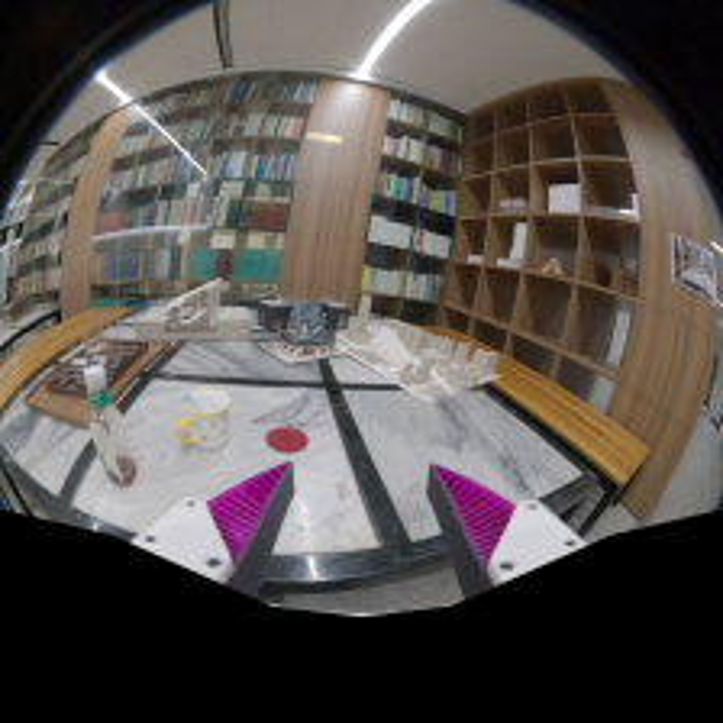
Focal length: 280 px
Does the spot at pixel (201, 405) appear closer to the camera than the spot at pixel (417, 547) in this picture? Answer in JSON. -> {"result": false}
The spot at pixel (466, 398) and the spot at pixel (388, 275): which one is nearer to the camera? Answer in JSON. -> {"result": "spot at pixel (466, 398)"}
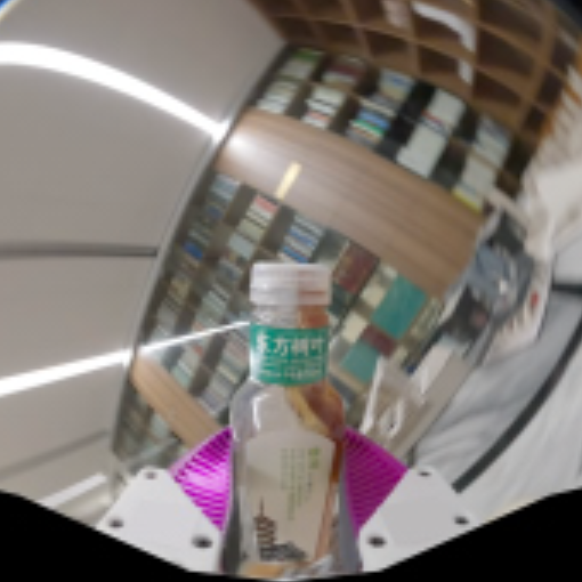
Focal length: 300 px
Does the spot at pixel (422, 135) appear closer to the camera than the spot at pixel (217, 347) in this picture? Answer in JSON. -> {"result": true}
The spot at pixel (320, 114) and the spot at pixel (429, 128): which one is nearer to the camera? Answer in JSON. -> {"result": "spot at pixel (429, 128)"}
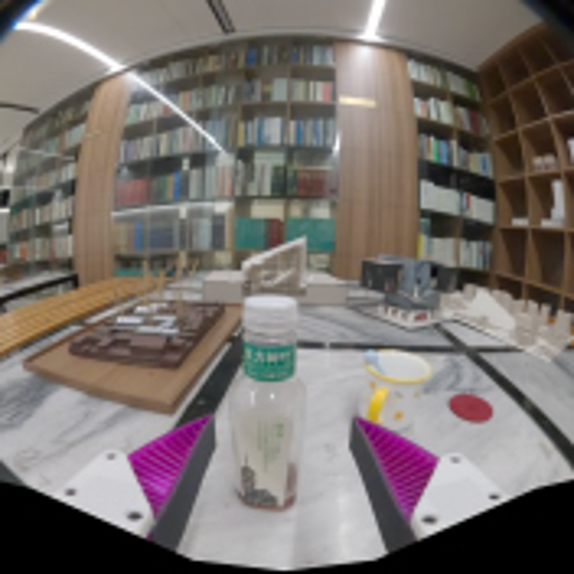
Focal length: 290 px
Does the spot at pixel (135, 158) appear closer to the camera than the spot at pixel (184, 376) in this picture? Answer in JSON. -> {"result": false}
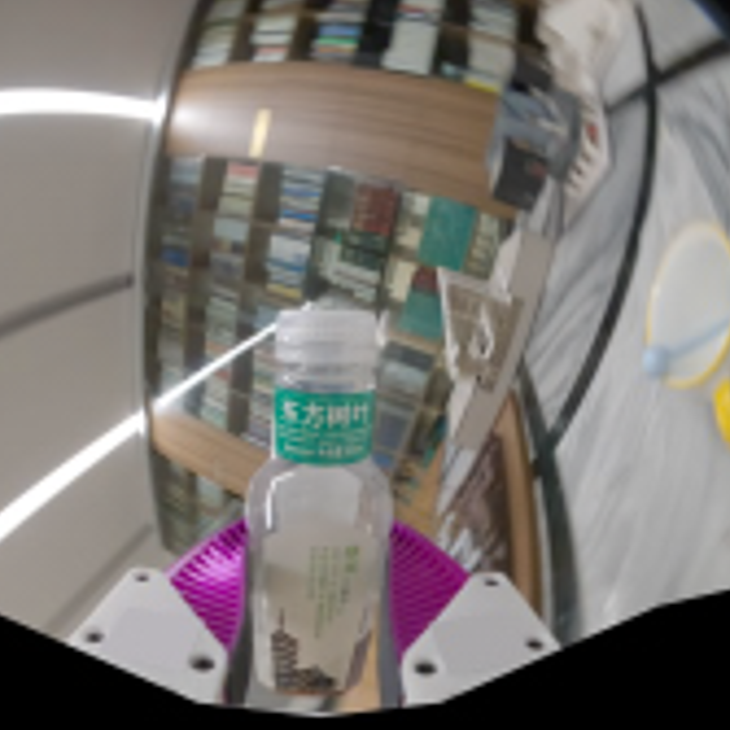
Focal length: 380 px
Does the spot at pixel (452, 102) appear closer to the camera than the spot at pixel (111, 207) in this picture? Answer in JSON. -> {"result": true}
